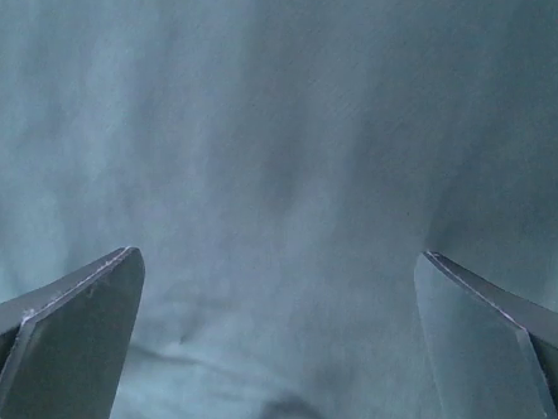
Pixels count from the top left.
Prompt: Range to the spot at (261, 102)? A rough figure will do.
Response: 16 centimeters

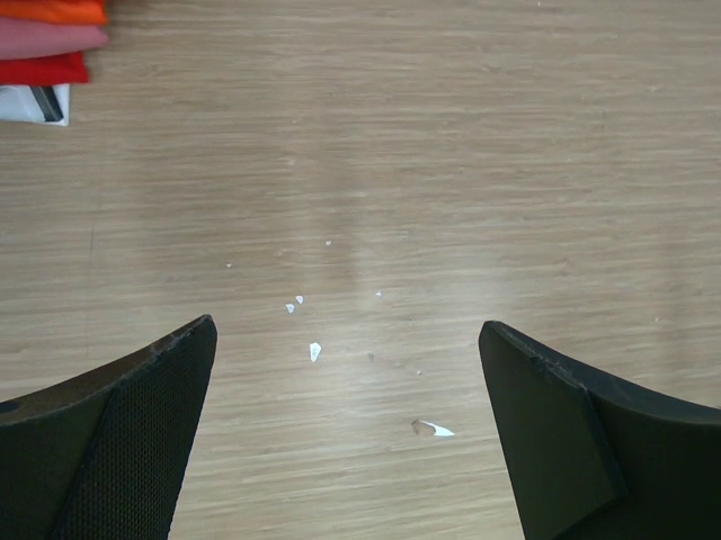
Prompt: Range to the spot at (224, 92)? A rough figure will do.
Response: 35 centimeters

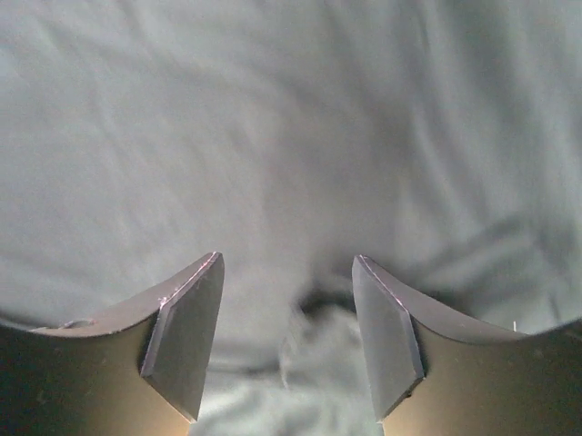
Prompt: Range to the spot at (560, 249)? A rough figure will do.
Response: 16 centimeters

